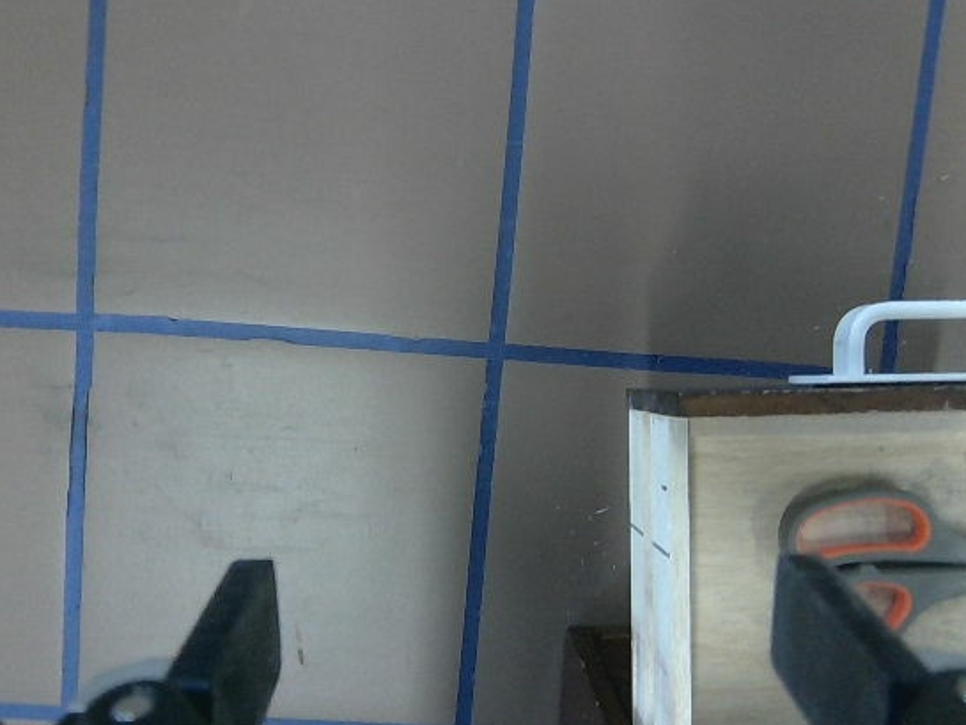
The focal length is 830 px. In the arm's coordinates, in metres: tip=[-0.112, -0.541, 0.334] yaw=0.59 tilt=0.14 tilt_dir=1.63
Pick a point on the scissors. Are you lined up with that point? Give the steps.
Scissors: at (880, 534)
Spot straight below the gripper: (459, 380)
Offset right in the picture ≈ 0.193 m
Offset up in the picture ≈ -0.066 m
Picture right, in the arm's axes = (cos(yaw), sin(yaw)) = (cos(0.59), sin(0.59)) = (0.831, 0.556)
Picture up, in the arm's axes = (-sin(yaw), cos(yaw)) = (-0.556, 0.831)
Move = offset right · picture right + offset up · picture up = 0.193 · (0.831, 0.556) + (-0.066) · (-0.556, 0.831) = (0.197, 0.052) m
New position = tip + move = (-0.112, -0.541) + (0.197, 0.052) = (0.085, -0.489) m
Distance to move = √(0.197² + 0.052²) = 0.204 m
Lined up (within 0.02 m)? 0.204 ≥ 0.02, so no
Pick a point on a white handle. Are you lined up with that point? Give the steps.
White handle: at (851, 330)
Spot straight below the gripper: (459, 380)
Offset right in the picture ≈ 0.161 m
Offset up in the picture ≈ 0.033 m
Picture right, in the arm's axes = (cos(yaw), sin(yaw)) = (cos(0.59), sin(0.59)) = (0.831, 0.556)
Picture up, in the arm's axes = (-sin(yaw), cos(yaw)) = (-0.556, 0.831)
Move = offset right · picture right + offset up · picture up = 0.161 · (0.831, 0.556) + 0.033 · (-0.556, 0.831) = (0.115, 0.117) m
New position = tip + move = (-0.112, -0.541) + (0.115, 0.117) = (0.003, -0.424) m
Distance to move = √(0.115² + 0.117²) = 0.164 m
Lined up (within 0.02 m)? 0.164 ≥ 0.02, so no
